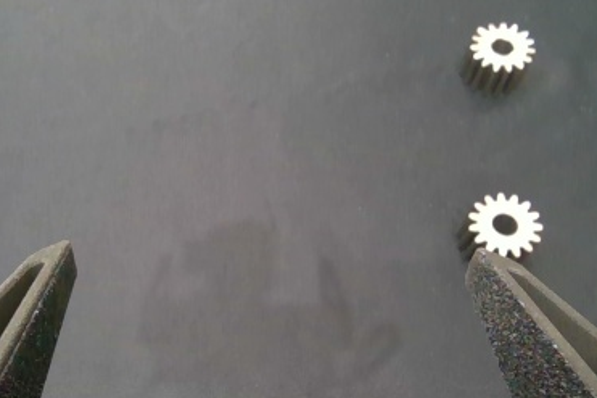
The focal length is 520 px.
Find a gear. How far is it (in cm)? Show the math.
Position in the image: (498, 58)
Edge pixels: (487, 90), (511, 25)
Apparent span = √((511 - 487)² + (90 - 25)²) = 69 px
Real span ≈ 4.6 cm
Depth = focal length · real span / apparent span = 520 · 4.6 / 69 = 34.7 cm
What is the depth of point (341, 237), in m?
0.344
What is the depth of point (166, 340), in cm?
33.2
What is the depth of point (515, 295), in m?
0.104
